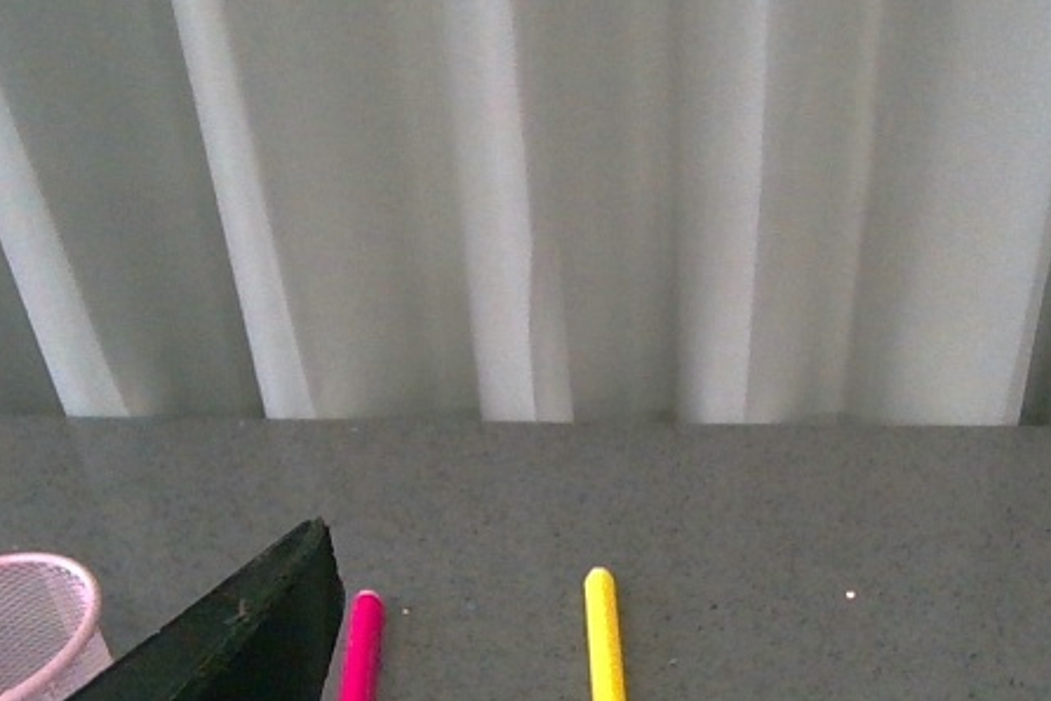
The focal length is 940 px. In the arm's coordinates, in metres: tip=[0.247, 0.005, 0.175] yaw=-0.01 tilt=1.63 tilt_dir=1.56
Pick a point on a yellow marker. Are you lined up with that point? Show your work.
Yellow marker: at (610, 678)
Where the gripper would land, going straight down: below the picture
Offset right in the picture ≈ -0.025 m
Offset up in the picture ≈ 0.245 m
Picture right, in the arm's axes = (cos(yaw), sin(yaw)) = (cos(-0.01), sin(-0.01)) = (1.000, -0.010)
Picture up, in the arm's axes = (-sin(yaw), cos(yaw)) = (0.010, 1.000)
Move = offset right × picture right + offset up × picture up = -0.025 × (1.000, -0.010) + 0.245 × (0.010, 1.000) = (-0.023, 0.245) m
Goal = tip + move = (0.247, 0.005) + (-0.023, 0.245) = (0.224, 0.250) m
Distance to move = √((-0.023)² + 0.245²) = 0.246 m
Lined up (within 0.02 m)? 0.246 ≥ 0.02, so no
